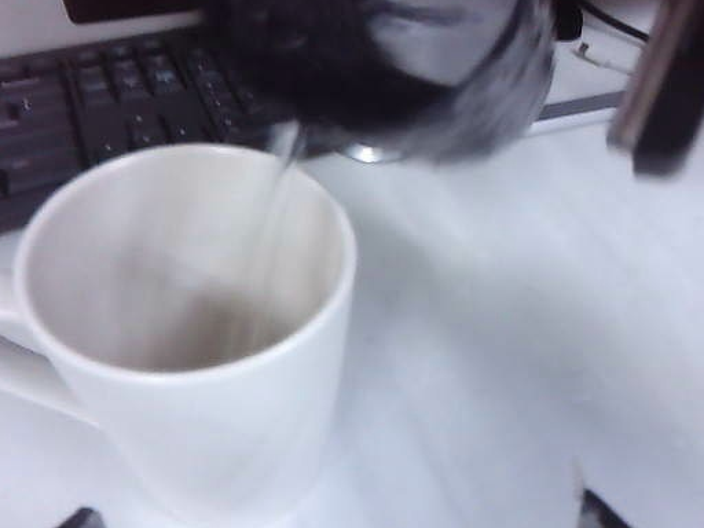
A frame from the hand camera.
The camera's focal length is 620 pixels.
What distance is there between the spot at pixel (x=211, y=138) and the white cup located at (x=193, y=351)? Reply in plain English.
=> Approximately 5.5 inches.
Depth-wise, the black keyboard located at (x=83, y=103) or the white cup located at (x=193, y=351): which comes first? Reply in plain English.
=> The white cup, I think.
does the spot at pixel (x=211, y=138) exceed 30 inches in distance from the camera
Write 1 for yes and 0 for no.
=> 0
